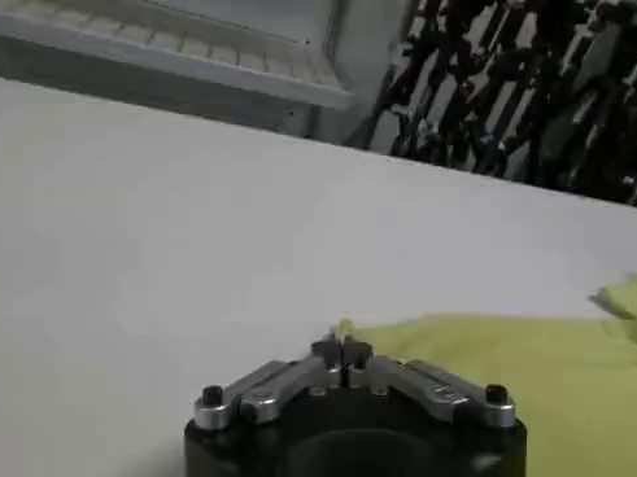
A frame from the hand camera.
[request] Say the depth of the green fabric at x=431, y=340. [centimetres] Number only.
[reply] 25.5
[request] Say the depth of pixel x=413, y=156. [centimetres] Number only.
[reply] 112.0
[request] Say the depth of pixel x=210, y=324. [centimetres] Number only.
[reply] 21.8
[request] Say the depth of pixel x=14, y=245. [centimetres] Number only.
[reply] 22.3
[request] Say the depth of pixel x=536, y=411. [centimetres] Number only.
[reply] 23.0
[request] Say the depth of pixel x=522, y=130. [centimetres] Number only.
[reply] 133.9
